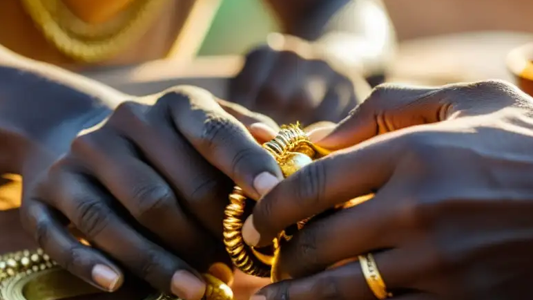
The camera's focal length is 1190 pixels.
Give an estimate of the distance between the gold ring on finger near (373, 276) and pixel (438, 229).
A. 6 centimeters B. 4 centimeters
B.
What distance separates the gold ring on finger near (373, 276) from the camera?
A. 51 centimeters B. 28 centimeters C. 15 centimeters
A.
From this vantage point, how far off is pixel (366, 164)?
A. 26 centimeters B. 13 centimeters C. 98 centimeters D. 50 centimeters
D.
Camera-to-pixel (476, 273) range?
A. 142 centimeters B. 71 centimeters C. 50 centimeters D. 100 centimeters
C.
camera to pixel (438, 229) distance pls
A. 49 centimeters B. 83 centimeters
A.
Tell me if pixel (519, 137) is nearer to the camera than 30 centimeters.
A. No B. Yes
A.
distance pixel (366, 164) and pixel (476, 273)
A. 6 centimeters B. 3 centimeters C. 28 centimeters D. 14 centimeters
A.
